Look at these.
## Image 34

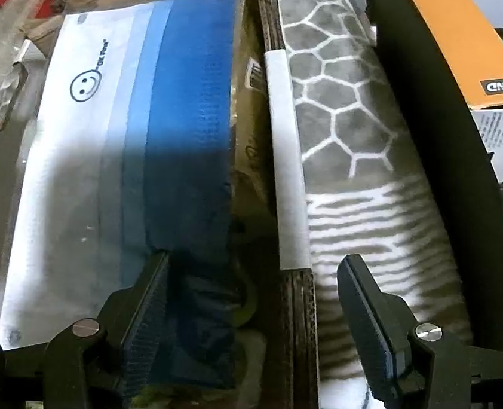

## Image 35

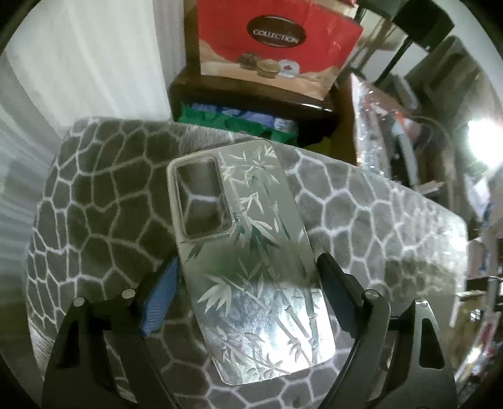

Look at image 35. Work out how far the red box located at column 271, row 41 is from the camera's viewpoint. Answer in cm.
29.3 cm
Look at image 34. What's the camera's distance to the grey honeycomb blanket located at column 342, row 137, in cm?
19.0 cm
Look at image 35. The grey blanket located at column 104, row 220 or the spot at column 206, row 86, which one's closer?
the grey blanket located at column 104, row 220
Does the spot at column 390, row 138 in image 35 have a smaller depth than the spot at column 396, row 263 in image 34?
nope
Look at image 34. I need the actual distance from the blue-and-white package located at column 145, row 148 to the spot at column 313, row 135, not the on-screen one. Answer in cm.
9.8 cm
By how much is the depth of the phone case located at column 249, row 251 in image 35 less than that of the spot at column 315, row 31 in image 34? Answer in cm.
10.9 cm
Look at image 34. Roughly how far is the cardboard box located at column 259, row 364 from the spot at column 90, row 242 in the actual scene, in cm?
8.2 cm
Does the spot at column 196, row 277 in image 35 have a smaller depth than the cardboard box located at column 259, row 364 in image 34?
yep
